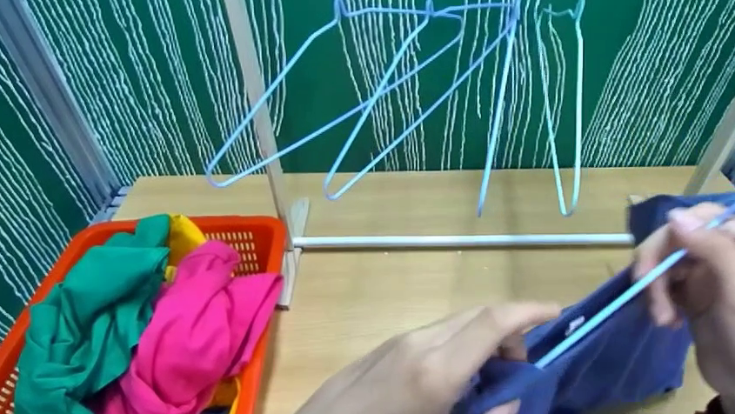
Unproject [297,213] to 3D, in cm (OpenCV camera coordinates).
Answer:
(-11.6, 1.1, 78.0)

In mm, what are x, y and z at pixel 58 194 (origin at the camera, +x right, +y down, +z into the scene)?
(-516, -21, 825)

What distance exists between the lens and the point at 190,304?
455 mm

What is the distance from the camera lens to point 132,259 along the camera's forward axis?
17.45 inches

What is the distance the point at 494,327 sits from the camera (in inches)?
8.97

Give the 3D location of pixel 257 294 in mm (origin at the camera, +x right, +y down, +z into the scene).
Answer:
(-119, 96, 517)

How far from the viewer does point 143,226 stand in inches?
23.60

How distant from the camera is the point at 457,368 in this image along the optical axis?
21.8cm

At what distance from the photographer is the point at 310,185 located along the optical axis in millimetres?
826

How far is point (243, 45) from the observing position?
50.1 cm

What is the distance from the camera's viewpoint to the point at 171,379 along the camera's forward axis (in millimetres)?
444

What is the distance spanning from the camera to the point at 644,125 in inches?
31.31
